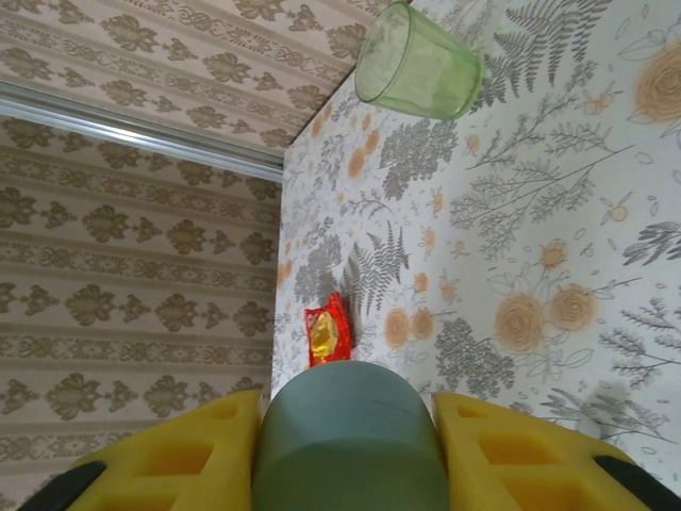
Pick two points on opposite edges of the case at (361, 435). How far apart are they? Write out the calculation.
Actual size: about 3.4 cm
Edge pixels: (261, 435), (436, 435)
Apparent size = 436 - 261 = 175 px
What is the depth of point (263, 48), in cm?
59.8
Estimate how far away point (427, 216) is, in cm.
40.8
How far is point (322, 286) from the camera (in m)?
0.588
